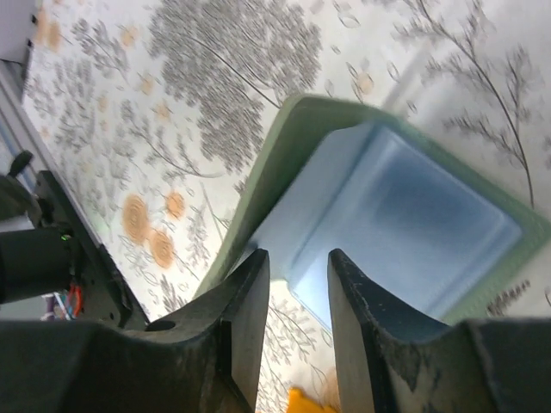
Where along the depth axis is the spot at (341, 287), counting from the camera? Approximately 4.0 inches.
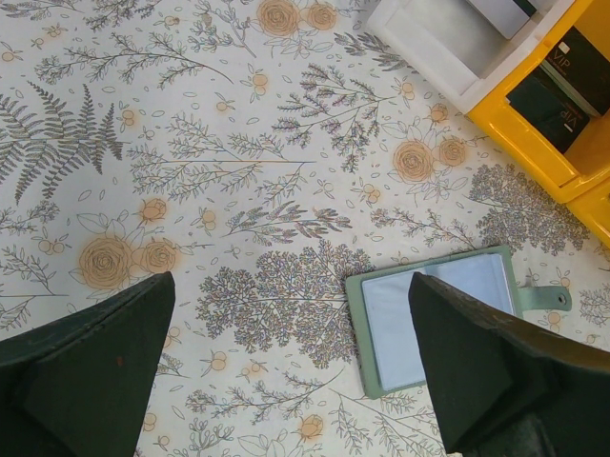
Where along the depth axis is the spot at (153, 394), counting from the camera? Approximately 12.4 inches.
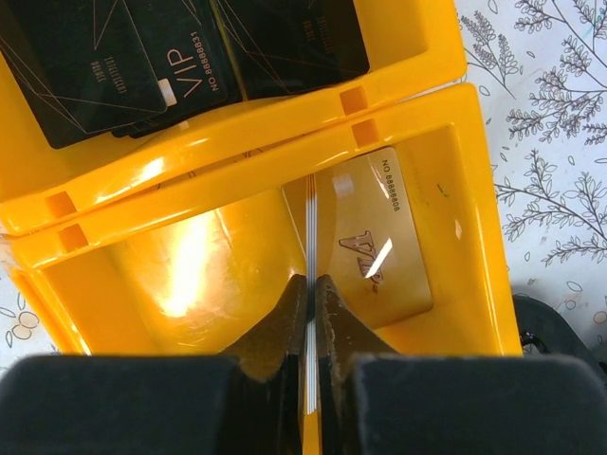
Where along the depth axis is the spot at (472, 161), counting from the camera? Approximately 4.8 inches.
